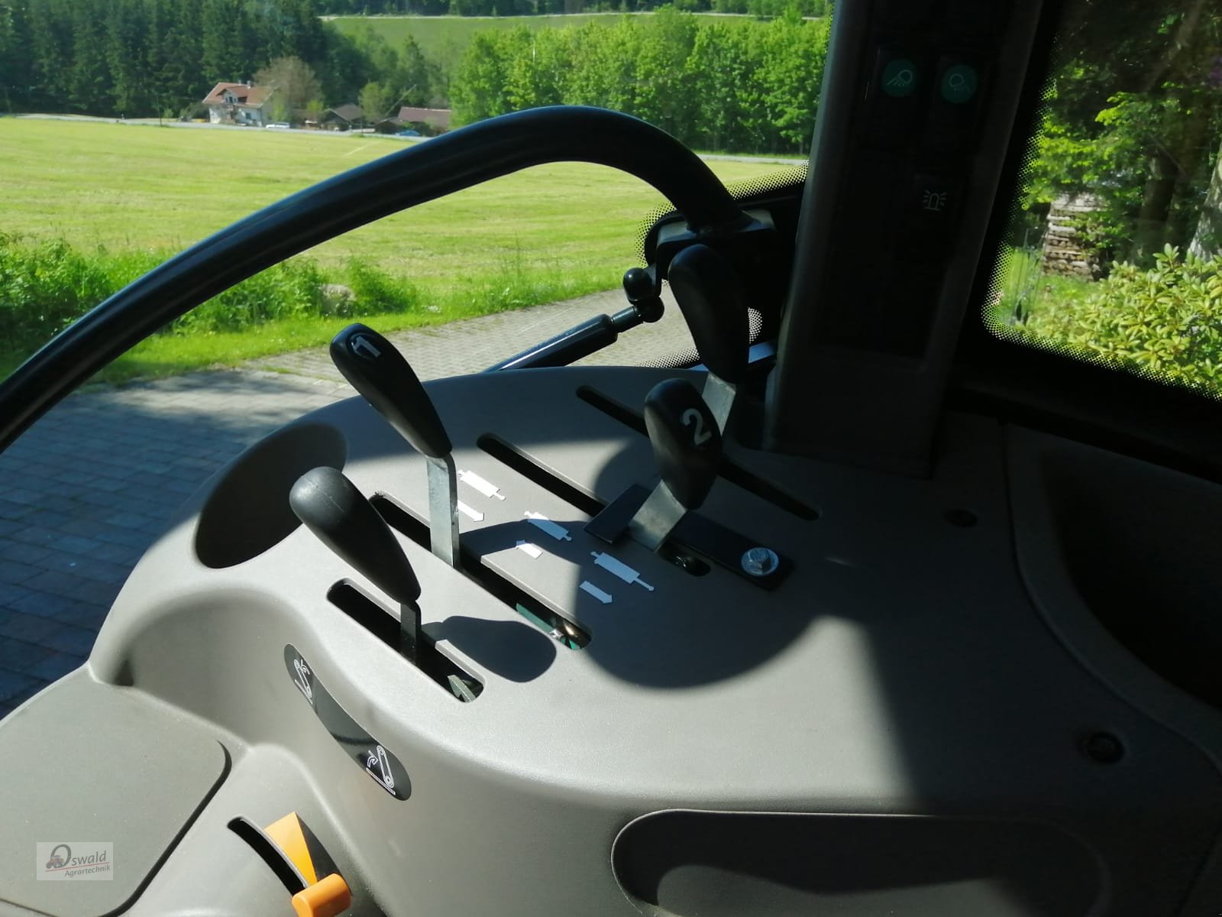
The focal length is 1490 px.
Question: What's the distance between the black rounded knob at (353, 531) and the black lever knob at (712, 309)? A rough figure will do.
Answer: 27 centimetres.

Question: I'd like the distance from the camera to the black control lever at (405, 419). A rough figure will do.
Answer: 90 centimetres.

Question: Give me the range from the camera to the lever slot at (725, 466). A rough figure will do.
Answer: 103 centimetres.

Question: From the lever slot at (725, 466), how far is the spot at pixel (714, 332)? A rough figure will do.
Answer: 12 centimetres.

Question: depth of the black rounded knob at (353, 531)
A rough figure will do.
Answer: 85 centimetres.

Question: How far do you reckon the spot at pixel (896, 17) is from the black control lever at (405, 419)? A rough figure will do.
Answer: 39 centimetres.

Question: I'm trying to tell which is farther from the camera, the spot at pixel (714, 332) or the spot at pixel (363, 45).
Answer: The spot at pixel (363, 45).

